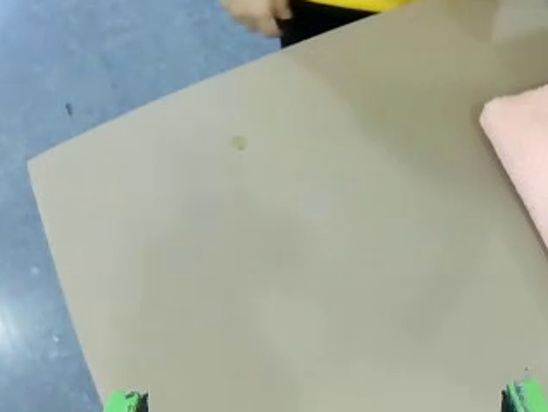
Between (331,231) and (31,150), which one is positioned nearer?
(331,231)

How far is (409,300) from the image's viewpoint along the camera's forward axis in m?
0.662

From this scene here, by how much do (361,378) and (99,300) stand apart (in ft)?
0.996

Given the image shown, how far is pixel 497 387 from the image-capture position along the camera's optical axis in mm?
620

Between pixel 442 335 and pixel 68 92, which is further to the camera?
pixel 68 92

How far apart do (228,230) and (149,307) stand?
12.5 cm

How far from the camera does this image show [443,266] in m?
0.672

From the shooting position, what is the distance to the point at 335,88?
0.760 meters

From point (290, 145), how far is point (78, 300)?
0.306 meters

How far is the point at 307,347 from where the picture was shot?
0.653 metres

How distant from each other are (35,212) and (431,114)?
4.295ft

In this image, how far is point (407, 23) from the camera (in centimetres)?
78.9

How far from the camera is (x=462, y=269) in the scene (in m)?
0.668

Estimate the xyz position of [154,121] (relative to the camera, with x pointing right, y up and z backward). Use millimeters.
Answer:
(-149, 105, -764)

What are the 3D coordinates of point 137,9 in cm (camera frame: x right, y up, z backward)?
(-45.0, 63.4, -193.3)

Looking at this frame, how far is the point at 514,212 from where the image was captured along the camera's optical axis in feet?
2.253

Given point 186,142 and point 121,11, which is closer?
point 186,142

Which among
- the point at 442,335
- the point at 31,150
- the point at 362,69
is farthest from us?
the point at 31,150

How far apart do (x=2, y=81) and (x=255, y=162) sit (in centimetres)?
147.9

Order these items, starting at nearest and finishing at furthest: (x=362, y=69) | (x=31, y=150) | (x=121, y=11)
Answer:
(x=362, y=69), (x=31, y=150), (x=121, y=11)

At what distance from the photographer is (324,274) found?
2.226 feet

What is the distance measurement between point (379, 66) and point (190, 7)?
4.259 feet

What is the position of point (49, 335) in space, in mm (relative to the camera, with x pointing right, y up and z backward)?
(-604, -338, -1576)
